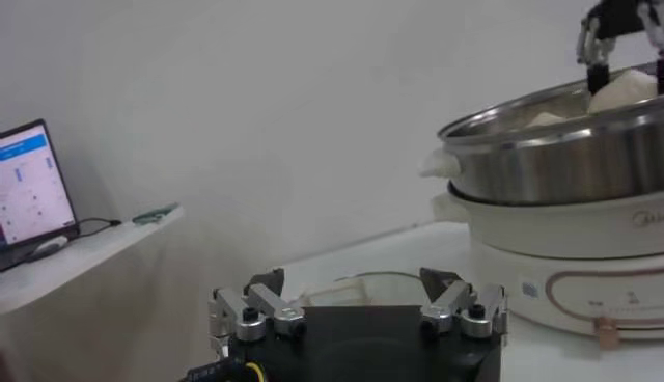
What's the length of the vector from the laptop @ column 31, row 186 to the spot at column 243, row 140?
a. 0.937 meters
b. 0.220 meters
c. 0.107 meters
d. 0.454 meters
d
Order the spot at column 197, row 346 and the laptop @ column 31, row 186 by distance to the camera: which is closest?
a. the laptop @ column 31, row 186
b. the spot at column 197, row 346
a
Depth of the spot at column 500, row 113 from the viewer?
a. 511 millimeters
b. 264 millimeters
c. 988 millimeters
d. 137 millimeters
a
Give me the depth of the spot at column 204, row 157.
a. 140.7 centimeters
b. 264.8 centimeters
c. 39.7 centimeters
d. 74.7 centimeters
d
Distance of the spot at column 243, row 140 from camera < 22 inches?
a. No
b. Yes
a
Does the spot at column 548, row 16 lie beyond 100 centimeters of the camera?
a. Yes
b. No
b
